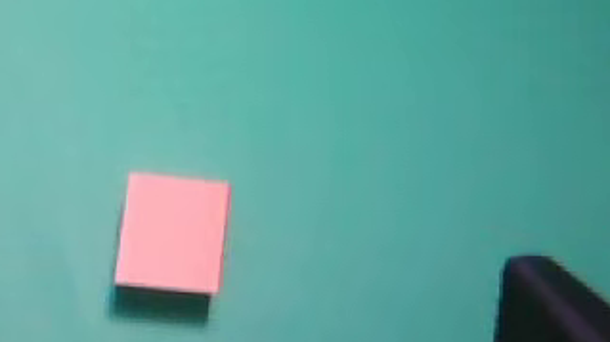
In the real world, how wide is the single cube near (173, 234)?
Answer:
1.1 in.
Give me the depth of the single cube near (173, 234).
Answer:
10.4 in.
